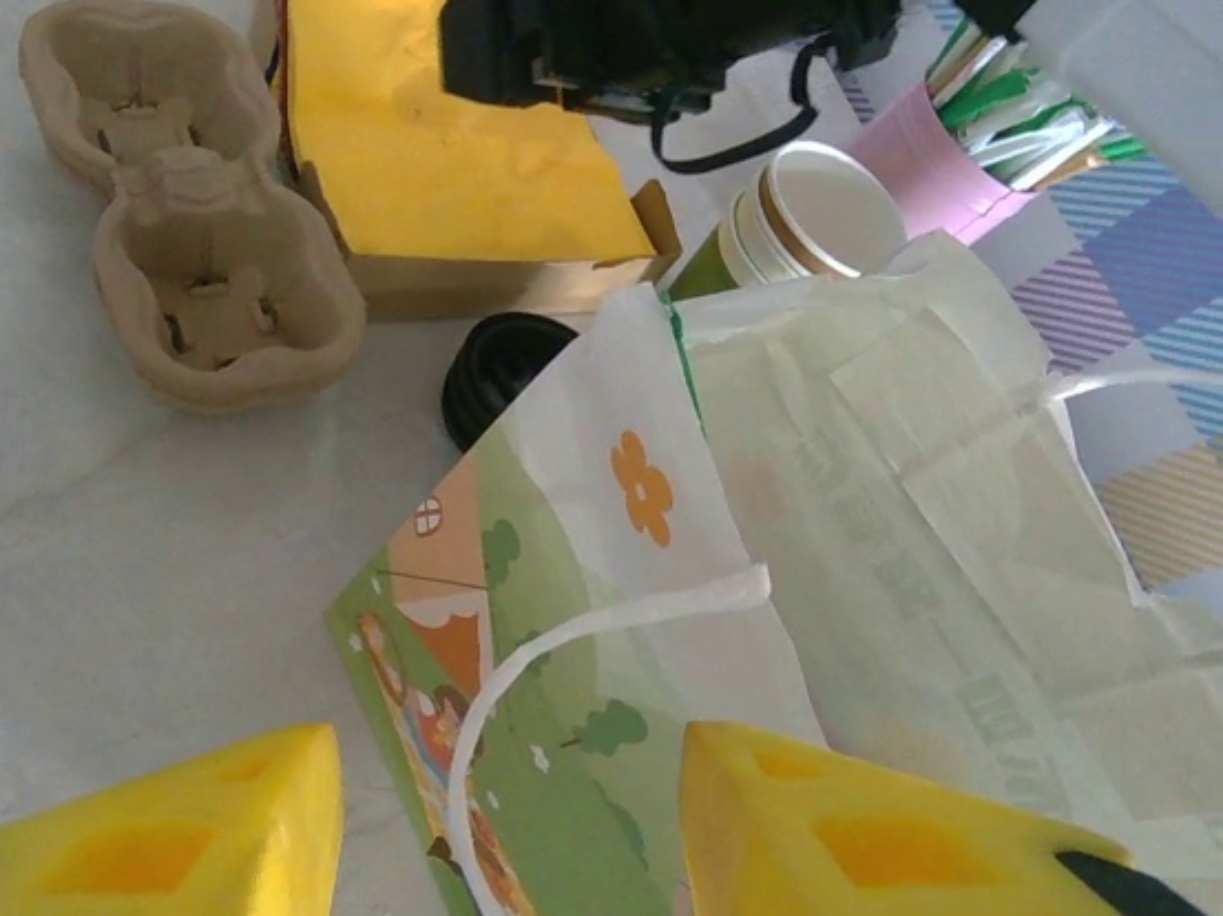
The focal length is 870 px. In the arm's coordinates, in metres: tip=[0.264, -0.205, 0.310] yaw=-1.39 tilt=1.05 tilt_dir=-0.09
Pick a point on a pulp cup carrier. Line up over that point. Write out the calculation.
Pulp cup carrier: pixel (184, 195)
Where the gripper would land: (172, 899)
Gap right in the image ≈ -0.052 m
Gap up in the image ≈ 0.272 m
Image right, in the arm's axes = (cos(yaw), sin(yaw)) = (cos(-1.39), sin(-1.39)) = (0.180, -0.984)
Image up, in the arm's axes = (-sin(yaw), cos(yaw)) = (0.984, 0.180)
Move = gap right × image right + gap up × image up = -0.052 × (0.180, -0.984) + 0.272 × (0.984, 0.180) = (0.258, 0.100) m
New position = tip + move = (0.264, -0.205) + (0.258, 0.100) = (0.522, -0.105) m
Distance to move = √(0.258² + 0.100²) = 0.277 m
Already lined up (within 0.02 m)? 0.277 ≥ 0.02, so no
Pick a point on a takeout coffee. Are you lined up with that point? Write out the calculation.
Takeout coffee: pixel (810, 229)
Where the gripper would land: (172, 899)
Gap right in the image ≈ 0.227 m
Gap up in the image ≈ 0.287 m
Image right, in the arm's axes = (cos(yaw), sin(yaw)) = (cos(-1.39), sin(-1.39)) = (0.180, -0.984)
Image up, in the arm's axes = (-sin(yaw), cos(yaw)) = (0.984, 0.180)
Move = gap right × image right + gap up × image up = 0.227 × (0.180, -0.984) + 0.287 × (0.984, 0.180) = (0.323, -0.172) m
New position = tip + move = (0.264, -0.205) + (0.323, -0.172) = (0.587, -0.377) m
Distance to move = √(0.323² + (-0.172)²) = 0.366 m
Lined up (within 0.02 m)? 0.366 ≥ 0.02, so no
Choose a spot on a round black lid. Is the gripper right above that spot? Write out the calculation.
Round black lid: pixel (505, 377)
Where the gripper would land: (172, 899)
Gap right in the image ≈ 0.117 m
Gap up in the image ≈ 0.241 m
Image right, in the arm's axes = (cos(yaw), sin(yaw)) = (cos(-1.39), sin(-1.39)) = (0.180, -0.984)
Image up, in the arm's axes = (-sin(yaw), cos(yaw)) = (0.984, 0.180)
Move = gap right × image right + gap up × image up = 0.117 × (0.180, -0.984) + 0.241 × (0.984, 0.180) = (0.258, -0.072) m
New position = tip + move = (0.264, -0.205) + (0.258, -0.072) = (0.522, -0.277) m
Distance to move = √(0.258² + (-0.072)²) = 0.268 m
Lined up (within 0.02 m)? 0.268 ≥ 0.02, so no
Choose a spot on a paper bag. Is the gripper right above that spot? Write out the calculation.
Paper bag: pixel (870, 505)
Where the gripper would land: (172, 899)
Gap right in the image ≈ 0.172 m
Gap up in the image ≈ 0.107 m
Image right, in the arm's axes = (cos(yaw), sin(yaw)) = (cos(-1.39), sin(-1.39)) = (0.180, -0.984)
Image up, in the arm's axes = (-sin(yaw), cos(yaw)) = (0.984, 0.180)
Move = gap right × image right + gap up × image up = 0.172 × (0.180, -0.984) + 0.107 × (0.984, 0.180) = (0.136, -0.150) m
New position = tip + move = (0.264, -0.205) + (0.136, -0.150) = (0.400, -0.355) m
Distance to move = √(0.136² + (-0.150)²) = 0.202 m
Lined up (within 0.02 m)? 0.202 ≥ 0.02, so no
